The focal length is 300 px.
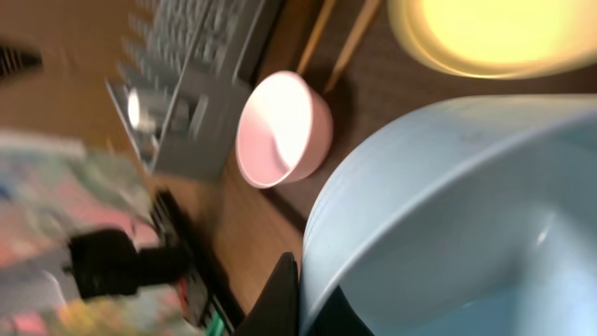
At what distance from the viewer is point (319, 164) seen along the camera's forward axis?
32.3 centimetres

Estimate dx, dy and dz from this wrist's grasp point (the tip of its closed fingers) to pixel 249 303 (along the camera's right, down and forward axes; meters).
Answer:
(-0.060, 0.142, 0.295)

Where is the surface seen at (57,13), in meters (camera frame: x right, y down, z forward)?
(-0.549, -0.352, 0.690)

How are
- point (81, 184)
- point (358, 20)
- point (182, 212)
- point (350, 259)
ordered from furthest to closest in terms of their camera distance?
point (81, 184) > point (182, 212) > point (358, 20) > point (350, 259)

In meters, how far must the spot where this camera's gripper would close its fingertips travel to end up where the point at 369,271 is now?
0.044

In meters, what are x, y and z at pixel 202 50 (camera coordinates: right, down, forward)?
(-0.119, -0.148, 0.385)

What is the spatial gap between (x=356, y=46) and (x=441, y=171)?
0.900 ft

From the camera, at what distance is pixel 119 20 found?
756 mm

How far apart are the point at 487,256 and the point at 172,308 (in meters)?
0.475

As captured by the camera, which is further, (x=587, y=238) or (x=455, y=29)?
(x=455, y=29)

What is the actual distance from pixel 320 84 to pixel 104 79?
28.02 inches

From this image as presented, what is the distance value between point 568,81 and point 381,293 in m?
0.170

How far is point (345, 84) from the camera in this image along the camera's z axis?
0.310 metres

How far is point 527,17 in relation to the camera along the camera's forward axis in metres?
0.197

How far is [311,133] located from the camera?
0.298m

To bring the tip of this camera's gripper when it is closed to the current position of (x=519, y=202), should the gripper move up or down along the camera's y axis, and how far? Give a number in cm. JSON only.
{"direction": "up", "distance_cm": 2.1}

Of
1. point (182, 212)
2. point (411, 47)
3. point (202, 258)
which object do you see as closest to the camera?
point (411, 47)

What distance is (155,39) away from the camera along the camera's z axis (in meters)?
0.744

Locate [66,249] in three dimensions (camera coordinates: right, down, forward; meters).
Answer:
(-0.313, 0.113, 0.409)

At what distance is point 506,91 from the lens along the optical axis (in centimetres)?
20.1

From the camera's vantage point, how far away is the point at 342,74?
0.315 metres

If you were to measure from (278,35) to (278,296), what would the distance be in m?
0.408

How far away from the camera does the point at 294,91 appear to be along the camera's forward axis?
316mm

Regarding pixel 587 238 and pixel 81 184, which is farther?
pixel 81 184

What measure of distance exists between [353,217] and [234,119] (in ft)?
1.304

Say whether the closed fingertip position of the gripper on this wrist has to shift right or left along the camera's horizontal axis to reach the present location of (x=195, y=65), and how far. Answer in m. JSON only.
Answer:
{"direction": "left", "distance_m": 0.129}

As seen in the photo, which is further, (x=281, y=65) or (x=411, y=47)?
(x=281, y=65)
